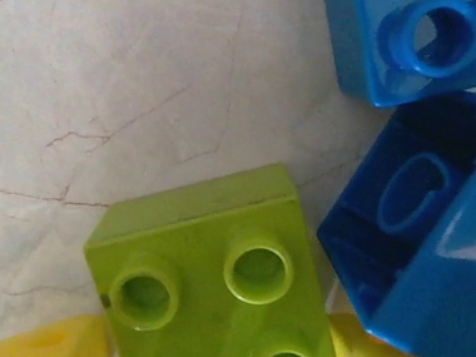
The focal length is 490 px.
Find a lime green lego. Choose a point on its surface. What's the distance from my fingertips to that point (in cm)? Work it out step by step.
Where the fingertips would meet: at (213, 339), depth ≈ 9.3 cm
Lime green lego: at (204, 271), depth ≈ 6.8 cm
Ahead = object depth - fingertip depth = 6.8 - 9.3 = -2.5 cm
Right of the fingertips ≈ -0.1 cm
Down from the fingertips ≈ -1.9 cm
Total distance = sqrt(ahead^2 + right^2 + down^2) = sqrt((-2.5)^2 + (-0.1)^2 + (-1.9)^2) = 3.1 cm
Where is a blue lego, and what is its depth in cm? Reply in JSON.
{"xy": [471, 226], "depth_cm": 5.4}
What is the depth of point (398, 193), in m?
0.068
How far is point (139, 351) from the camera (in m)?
0.071
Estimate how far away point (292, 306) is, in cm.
6.8
